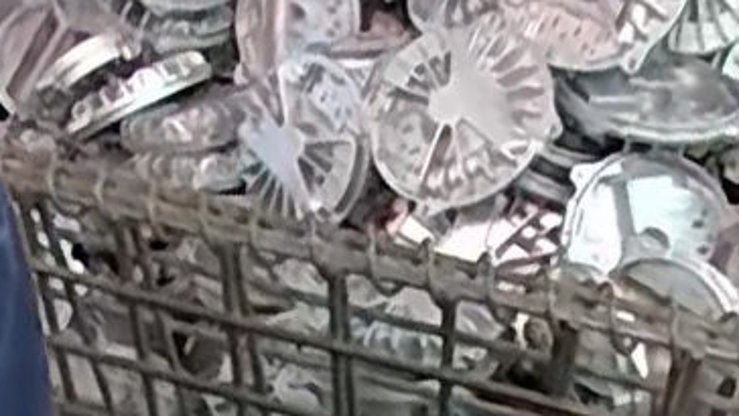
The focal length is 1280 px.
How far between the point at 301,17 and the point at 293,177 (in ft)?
0.57

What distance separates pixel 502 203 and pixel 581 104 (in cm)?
7.7

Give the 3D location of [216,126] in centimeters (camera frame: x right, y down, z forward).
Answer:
(-10.4, -5.5, 87.8)

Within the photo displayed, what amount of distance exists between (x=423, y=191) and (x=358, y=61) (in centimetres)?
15.7

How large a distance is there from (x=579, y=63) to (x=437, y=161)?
104mm

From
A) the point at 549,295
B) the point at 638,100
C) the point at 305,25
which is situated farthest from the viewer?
the point at 305,25

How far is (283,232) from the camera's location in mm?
545

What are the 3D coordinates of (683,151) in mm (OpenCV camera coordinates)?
(174, -32, 707)

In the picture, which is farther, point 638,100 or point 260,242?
point 638,100

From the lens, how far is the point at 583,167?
707mm

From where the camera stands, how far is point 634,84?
726 millimetres

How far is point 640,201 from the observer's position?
707 millimetres

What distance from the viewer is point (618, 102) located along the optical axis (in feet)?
2.34

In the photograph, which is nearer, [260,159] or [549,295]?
[549,295]

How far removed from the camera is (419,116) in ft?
2.43

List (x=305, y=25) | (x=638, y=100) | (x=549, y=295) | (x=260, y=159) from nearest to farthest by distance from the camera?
(x=549, y=295), (x=638, y=100), (x=260, y=159), (x=305, y=25)

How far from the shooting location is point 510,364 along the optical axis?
59.0 centimetres

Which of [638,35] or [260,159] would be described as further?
[260,159]

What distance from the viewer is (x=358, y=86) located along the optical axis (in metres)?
0.79

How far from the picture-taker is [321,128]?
802mm

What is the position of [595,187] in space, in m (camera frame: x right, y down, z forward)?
(0.126, -0.011, 0.709)

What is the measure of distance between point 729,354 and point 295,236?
18.5 centimetres

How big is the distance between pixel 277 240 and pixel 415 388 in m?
0.11
